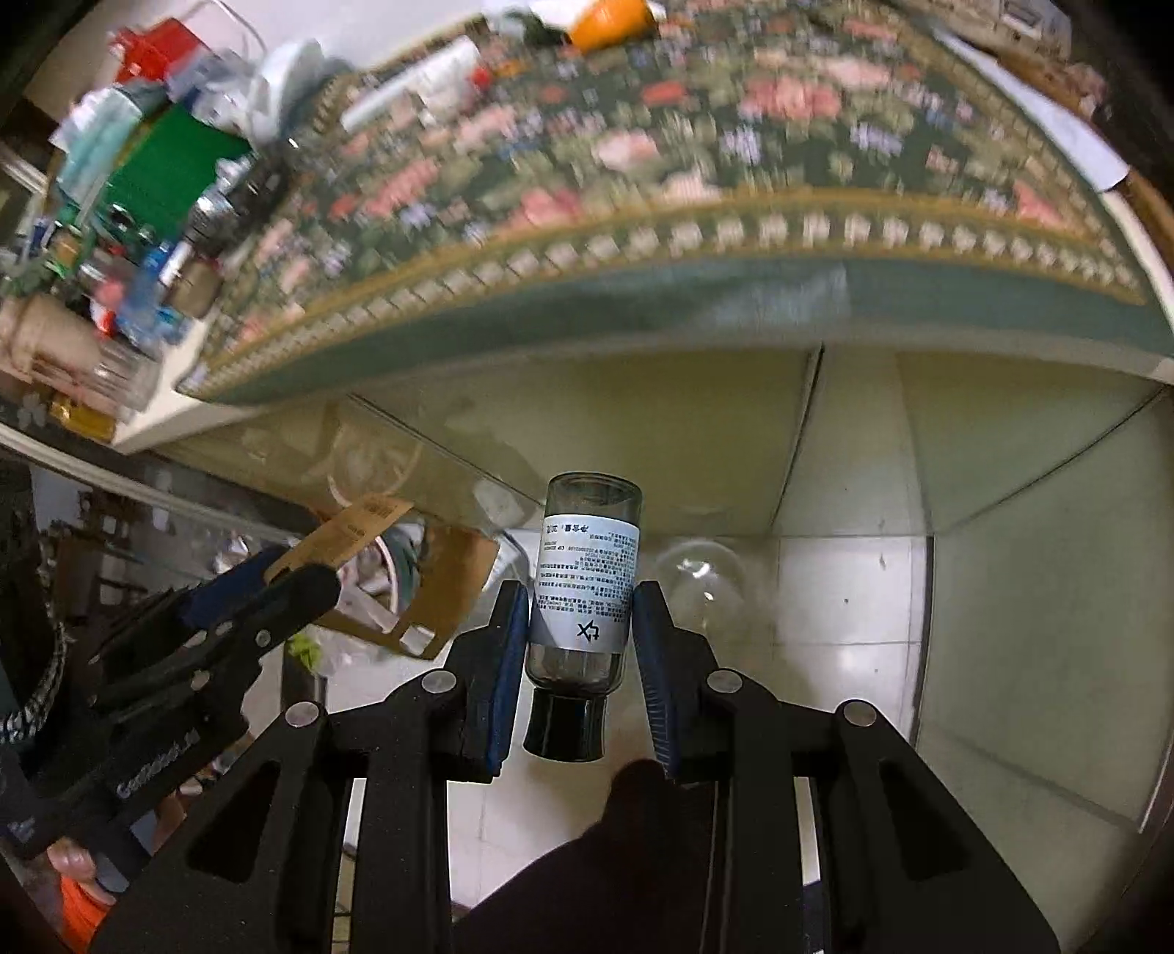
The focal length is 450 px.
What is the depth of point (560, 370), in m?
0.249
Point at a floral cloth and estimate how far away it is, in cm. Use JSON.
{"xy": [768, 127], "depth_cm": 14.7}
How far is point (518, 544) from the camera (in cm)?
95.2
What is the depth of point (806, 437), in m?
0.291
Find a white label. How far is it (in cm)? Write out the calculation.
Pixel: (585, 577)
Endpoints: (576, 650), (593, 516)
Size in the image = √((593 − 576)² + (650 − 516)²) = 135 px
True size ≈ 3.3 cm
Distance = focal length × true size ÷ size in the image = 450 × 3.3 ÷ 135 = 11.0 cm
